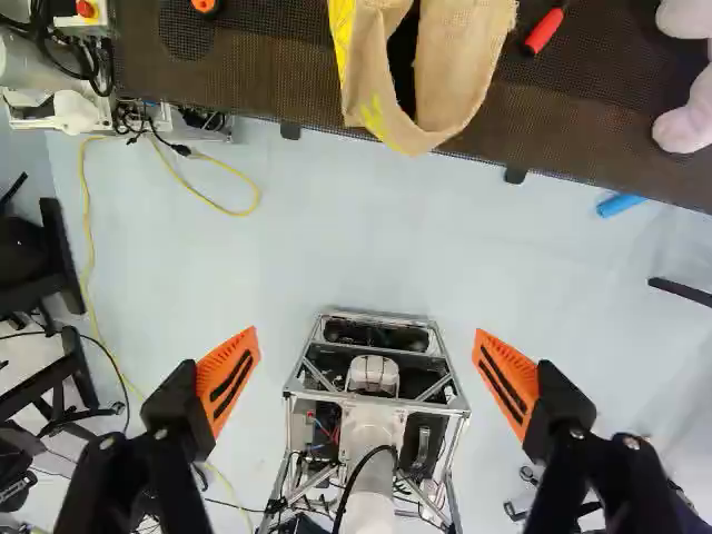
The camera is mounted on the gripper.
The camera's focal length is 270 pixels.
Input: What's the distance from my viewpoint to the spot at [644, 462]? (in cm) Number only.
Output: 9.0
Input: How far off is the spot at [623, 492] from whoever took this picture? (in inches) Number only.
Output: 3.5
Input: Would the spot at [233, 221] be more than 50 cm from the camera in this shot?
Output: yep
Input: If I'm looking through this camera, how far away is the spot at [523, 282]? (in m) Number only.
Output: 1.218
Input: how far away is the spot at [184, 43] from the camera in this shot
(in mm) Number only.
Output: 422
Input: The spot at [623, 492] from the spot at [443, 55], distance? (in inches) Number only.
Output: 10.8
